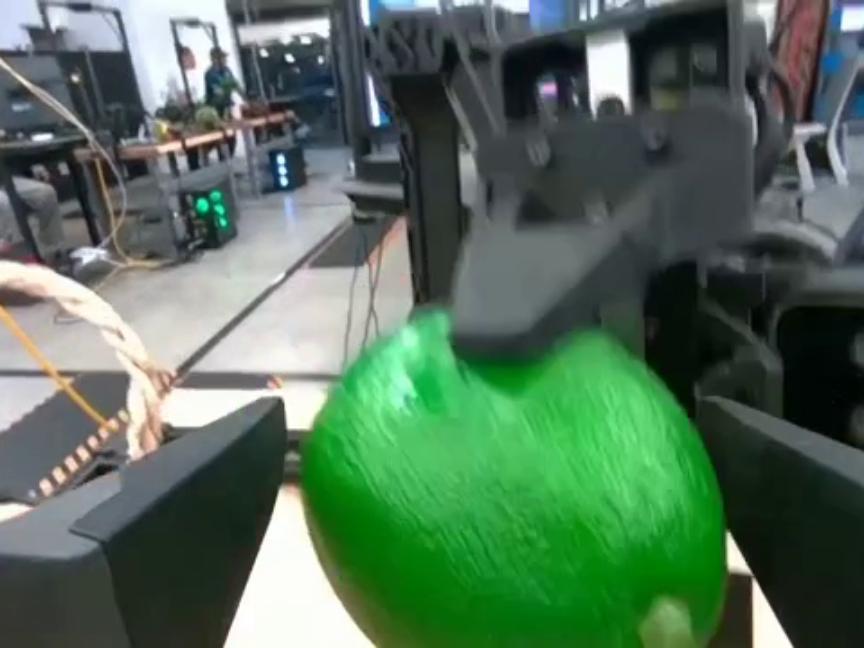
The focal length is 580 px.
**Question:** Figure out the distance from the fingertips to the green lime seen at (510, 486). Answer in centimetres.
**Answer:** Approximately 3 cm.

